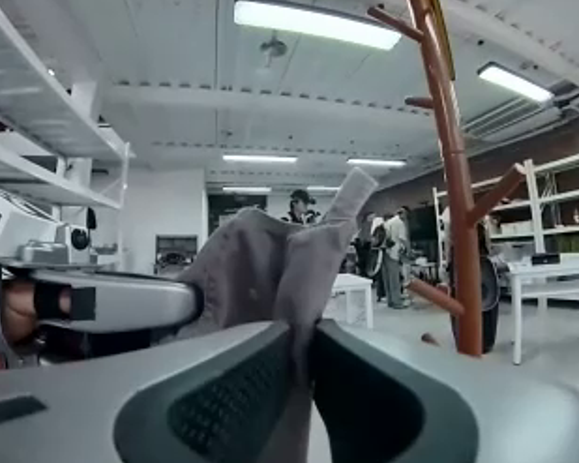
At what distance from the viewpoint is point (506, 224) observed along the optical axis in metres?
3.523

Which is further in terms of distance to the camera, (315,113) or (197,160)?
(197,160)

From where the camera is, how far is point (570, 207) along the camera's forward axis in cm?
270.3

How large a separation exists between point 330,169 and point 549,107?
3521 mm

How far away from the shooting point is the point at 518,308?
5.935 ft

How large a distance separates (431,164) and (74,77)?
17.675 feet

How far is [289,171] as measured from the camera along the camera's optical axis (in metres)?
4.951

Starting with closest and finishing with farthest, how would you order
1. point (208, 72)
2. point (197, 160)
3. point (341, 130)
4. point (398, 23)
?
point (398, 23), point (208, 72), point (341, 130), point (197, 160)

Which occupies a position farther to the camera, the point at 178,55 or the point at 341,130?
the point at 341,130

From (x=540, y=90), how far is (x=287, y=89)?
9.165 feet

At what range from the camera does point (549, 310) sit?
2.773 meters

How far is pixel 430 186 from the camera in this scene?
15.742 feet

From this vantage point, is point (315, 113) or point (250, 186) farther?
point (250, 186)

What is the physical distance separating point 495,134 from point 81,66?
535.0 cm

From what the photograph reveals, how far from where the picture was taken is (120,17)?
1750 mm

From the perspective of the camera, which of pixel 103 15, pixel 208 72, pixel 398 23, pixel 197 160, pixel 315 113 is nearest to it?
pixel 398 23

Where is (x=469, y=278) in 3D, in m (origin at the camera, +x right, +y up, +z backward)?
(0.218, -0.064, -0.313)

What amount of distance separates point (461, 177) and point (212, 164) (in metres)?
4.997

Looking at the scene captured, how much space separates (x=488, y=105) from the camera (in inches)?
122.56

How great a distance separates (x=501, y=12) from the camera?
153.7 cm

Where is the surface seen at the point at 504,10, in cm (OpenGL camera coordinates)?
(176.8, 175.1, -150.3)

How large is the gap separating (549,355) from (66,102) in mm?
3738

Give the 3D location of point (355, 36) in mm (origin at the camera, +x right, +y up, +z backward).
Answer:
(443, 1327, -1623)
